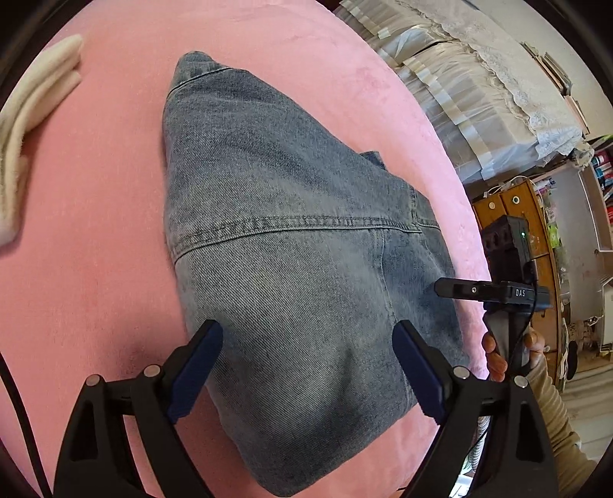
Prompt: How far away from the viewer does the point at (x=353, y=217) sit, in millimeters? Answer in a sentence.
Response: The range from the camera to the point at (x=353, y=217) is 174 mm.

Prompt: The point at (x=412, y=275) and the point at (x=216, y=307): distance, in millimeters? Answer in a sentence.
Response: distance from the point at (x=412, y=275) to the point at (x=216, y=307) is roughly 176 mm

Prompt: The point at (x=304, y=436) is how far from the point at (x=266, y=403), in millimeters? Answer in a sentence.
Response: The point at (x=266, y=403) and the point at (x=304, y=436) are 30 mm apart.

